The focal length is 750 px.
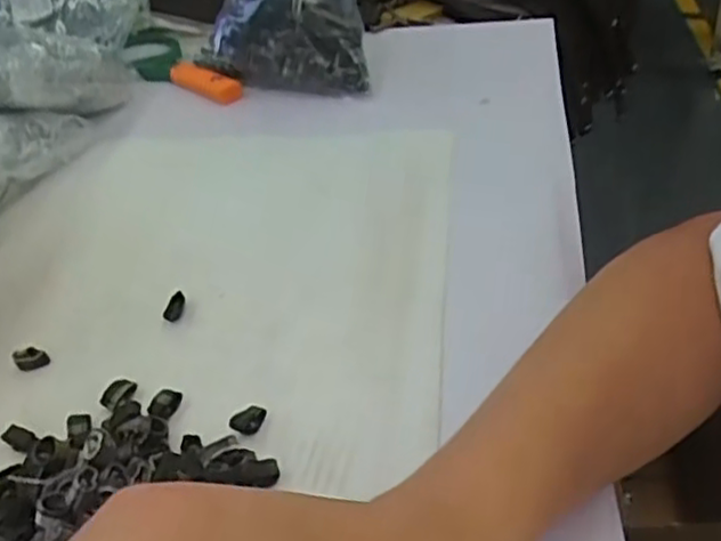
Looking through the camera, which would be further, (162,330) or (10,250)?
(10,250)

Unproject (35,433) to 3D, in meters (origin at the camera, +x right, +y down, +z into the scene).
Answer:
(-0.164, 0.082, 0.377)

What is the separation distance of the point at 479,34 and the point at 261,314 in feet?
1.429

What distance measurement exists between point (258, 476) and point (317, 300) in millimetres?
124

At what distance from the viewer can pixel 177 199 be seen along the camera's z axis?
1.707ft

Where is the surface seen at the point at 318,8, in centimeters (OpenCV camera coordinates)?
(-3.6, -22.9, 65.3)

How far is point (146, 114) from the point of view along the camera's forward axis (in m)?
0.657

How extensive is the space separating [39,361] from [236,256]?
0.128 m

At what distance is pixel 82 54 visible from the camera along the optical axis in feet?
2.036

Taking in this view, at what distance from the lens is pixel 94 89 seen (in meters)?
0.627

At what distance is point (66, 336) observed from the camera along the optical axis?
0.439 meters

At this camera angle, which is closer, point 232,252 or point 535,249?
point 232,252

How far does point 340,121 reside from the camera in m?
0.644

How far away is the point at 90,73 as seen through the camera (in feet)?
2.035

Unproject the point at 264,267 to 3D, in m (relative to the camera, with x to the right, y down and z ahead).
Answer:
(-0.059, -0.002, 0.460)

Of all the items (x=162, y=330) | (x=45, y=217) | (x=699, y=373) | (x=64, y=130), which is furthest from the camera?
(x=64, y=130)

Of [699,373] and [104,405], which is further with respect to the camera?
[104,405]

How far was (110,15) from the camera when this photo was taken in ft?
2.445

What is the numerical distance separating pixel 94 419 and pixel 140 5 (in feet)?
1.786

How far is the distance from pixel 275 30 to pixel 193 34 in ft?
0.629

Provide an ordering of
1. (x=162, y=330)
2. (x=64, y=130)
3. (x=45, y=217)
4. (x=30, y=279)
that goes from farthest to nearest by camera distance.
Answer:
(x=64, y=130)
(x=45, y=217)
(x=30, y=279)
(x=162, y=330)

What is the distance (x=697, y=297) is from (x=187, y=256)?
29.0 cm

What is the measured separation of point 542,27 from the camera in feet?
2.330
